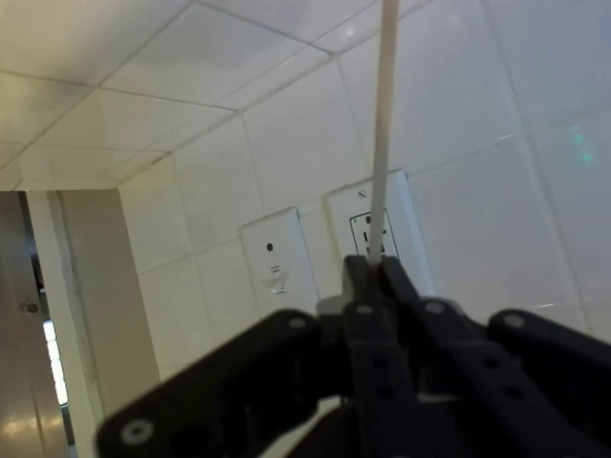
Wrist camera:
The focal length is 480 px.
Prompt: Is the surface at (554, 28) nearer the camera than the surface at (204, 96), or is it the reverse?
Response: the surface at (554, 28)

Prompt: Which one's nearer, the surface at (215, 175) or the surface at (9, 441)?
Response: the surface at (215, 175)

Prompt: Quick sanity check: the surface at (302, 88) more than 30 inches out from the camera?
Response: no

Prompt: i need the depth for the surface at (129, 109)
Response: 15.5 inches

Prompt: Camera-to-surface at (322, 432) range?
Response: 3.4 inches

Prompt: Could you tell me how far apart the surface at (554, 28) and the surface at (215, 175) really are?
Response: 12.3 inches

